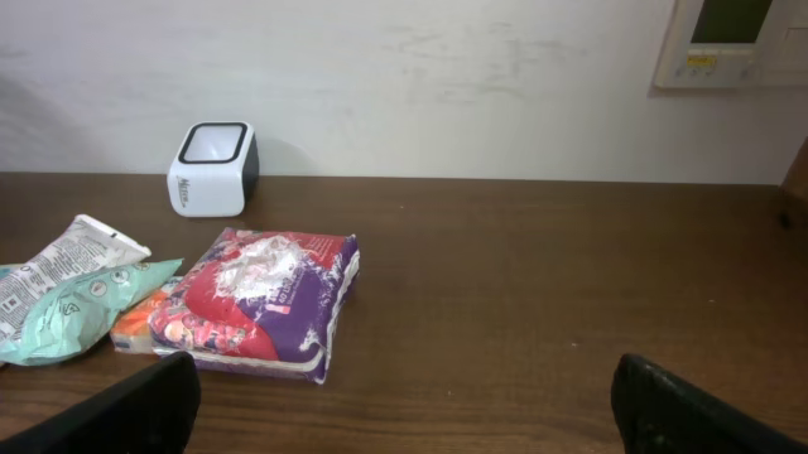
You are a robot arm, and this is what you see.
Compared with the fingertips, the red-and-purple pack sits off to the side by 103 millimeters to the left.
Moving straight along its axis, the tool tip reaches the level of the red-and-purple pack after 153 millimeters.
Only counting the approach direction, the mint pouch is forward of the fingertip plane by 162 millimeters.
